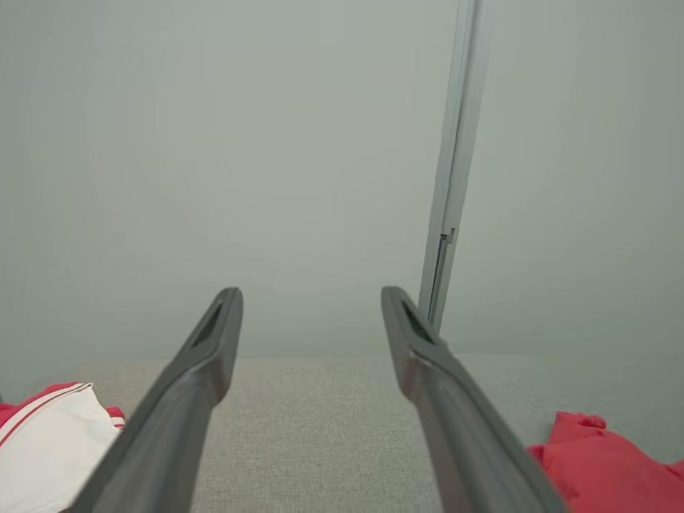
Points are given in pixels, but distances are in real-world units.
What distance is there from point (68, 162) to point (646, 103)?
3.731ft

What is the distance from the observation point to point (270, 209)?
675mm

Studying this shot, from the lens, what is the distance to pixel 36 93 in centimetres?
54.3

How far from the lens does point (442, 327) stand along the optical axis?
0.833m

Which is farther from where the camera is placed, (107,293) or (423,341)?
(107,293)

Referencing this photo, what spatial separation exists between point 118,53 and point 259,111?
0.827 ft

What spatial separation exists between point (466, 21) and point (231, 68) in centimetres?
43.1

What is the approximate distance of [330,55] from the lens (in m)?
0.611

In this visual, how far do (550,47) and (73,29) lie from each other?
0.855 meters

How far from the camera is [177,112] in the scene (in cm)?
59.4

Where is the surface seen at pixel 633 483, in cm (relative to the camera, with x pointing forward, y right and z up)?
(24.6, 20.2, -15.7)

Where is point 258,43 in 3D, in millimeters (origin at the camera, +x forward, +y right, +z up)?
(584, -143, 368)

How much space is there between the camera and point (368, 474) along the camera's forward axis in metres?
0.301

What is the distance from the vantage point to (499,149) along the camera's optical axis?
721 mm

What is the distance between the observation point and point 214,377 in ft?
0.256

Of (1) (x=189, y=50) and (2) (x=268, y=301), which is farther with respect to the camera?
(2) (x=268, y=301)

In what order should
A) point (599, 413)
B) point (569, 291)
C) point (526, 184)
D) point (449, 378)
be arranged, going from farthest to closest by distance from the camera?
1. point (569, 291)
2. point (526, 184)
3. point (599, 413)
4. point (449, 378)

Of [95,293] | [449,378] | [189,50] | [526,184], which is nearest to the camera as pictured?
[449,378]

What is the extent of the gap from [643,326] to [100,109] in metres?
1.293

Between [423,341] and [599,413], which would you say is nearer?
[423,341]

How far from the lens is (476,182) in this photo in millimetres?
738

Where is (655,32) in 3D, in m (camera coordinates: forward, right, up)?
(0.680, 0.620, 0.443)

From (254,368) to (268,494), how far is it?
19.7cm
